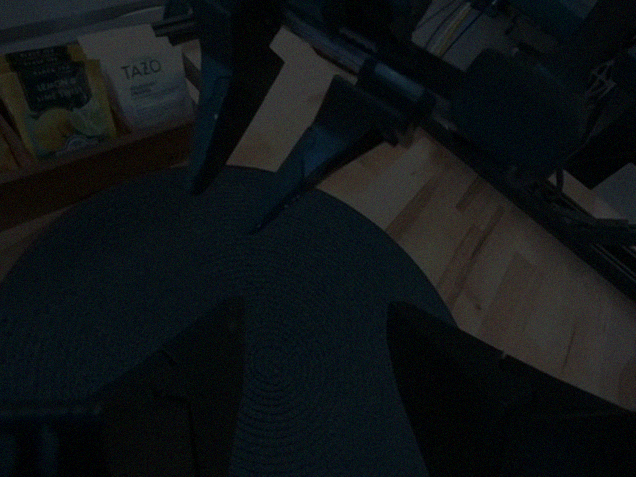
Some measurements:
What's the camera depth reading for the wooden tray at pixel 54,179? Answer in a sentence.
I'd estimate 30 centimetres.
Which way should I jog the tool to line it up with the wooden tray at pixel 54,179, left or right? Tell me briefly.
Easy: left.
